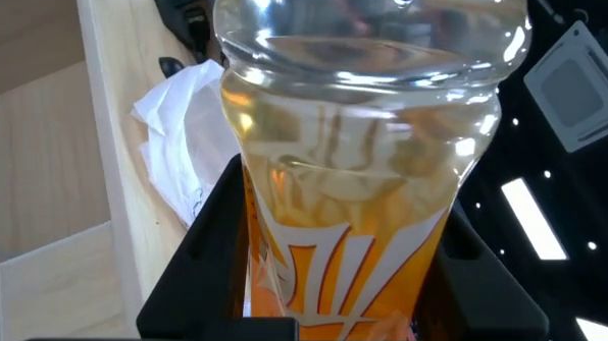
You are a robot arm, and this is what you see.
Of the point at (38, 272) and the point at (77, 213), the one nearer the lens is the point at (38, 272).
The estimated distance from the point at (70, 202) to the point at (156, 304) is 0.964 m.
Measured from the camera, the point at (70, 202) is 0.844 m away.
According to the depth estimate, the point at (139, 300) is 0.311 m from the camera.
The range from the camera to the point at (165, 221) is 0.413 m.
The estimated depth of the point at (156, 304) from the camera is 0.067 m.
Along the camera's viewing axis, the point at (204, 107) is 0.574 m out.
